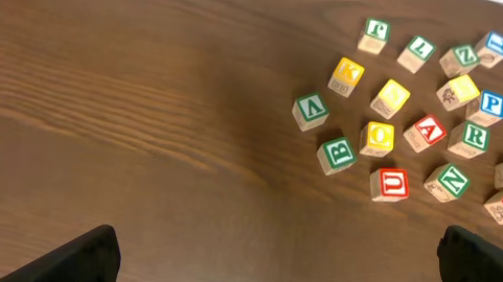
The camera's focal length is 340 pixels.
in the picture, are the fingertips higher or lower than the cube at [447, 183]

lower

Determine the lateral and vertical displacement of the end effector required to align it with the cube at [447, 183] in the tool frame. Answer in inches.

right: 7.3 in; down: 5.7 in

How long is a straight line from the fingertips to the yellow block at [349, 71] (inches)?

roughly 13.2 in

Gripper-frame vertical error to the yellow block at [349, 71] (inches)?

down: 1.9 in

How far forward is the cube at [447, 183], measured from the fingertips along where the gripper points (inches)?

roughly 9.1 in

